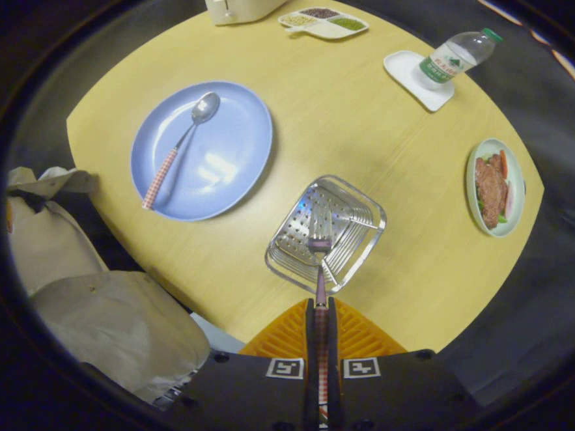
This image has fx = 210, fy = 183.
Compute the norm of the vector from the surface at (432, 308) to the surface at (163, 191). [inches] About 19.6 in.
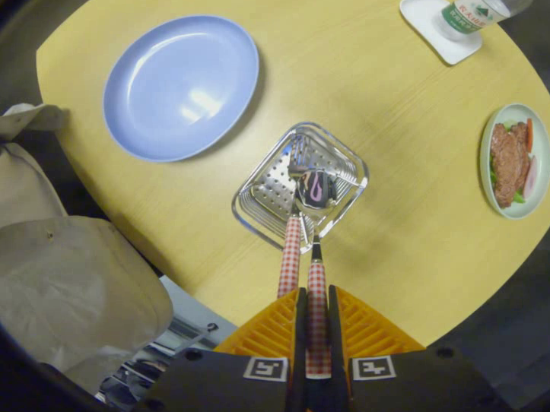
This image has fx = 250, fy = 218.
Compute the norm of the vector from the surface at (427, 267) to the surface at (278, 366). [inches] About 13.1 in.
